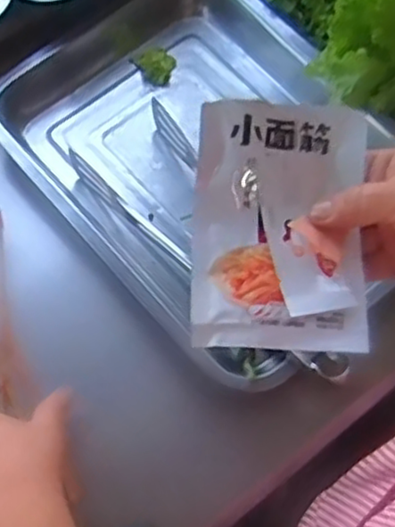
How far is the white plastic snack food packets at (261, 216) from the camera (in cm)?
38.3
